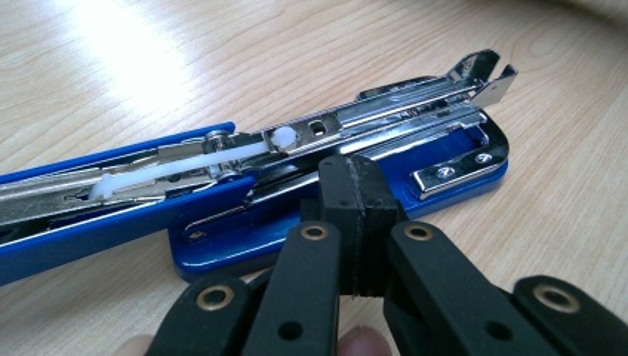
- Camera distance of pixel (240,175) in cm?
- 9.4cm.
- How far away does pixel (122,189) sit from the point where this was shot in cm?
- 8.9cm.
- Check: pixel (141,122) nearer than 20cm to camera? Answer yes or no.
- Yes.
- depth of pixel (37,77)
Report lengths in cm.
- 16.1cm.
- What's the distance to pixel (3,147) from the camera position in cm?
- 13.6cm.
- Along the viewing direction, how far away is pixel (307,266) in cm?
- 6.0cm.
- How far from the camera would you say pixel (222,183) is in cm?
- 9.3cm.
